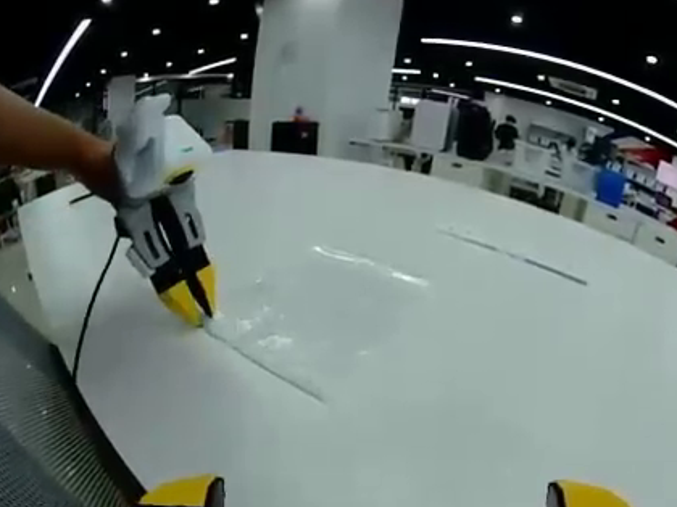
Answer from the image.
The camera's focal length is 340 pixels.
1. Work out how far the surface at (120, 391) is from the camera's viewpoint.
21.5 cm
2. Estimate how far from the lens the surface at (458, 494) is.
15.5 cm
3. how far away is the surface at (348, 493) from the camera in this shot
15.9 cm
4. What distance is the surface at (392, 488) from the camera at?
16.2 cm
